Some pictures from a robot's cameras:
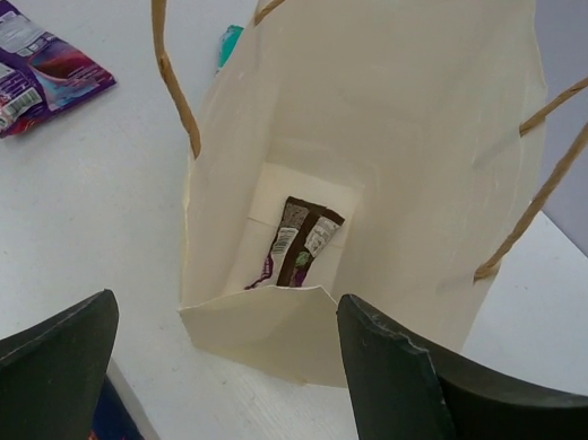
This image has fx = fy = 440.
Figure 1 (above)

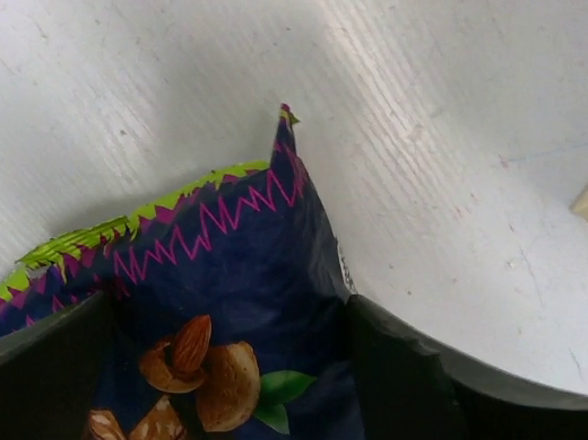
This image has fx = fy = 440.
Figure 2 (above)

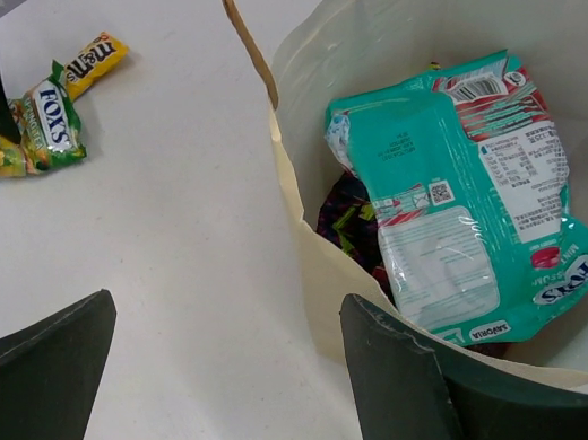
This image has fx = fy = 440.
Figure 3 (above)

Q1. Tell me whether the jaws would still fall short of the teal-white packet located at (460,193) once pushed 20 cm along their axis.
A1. no

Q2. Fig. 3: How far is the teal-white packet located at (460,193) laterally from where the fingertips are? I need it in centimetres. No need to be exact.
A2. right by 12

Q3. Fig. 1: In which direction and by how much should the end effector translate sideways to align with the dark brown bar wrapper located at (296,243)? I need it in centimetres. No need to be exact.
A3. right by 5

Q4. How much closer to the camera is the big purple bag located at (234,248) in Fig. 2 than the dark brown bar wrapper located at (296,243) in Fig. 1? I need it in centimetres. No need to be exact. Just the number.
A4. 30

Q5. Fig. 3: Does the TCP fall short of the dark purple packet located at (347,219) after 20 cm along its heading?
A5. no

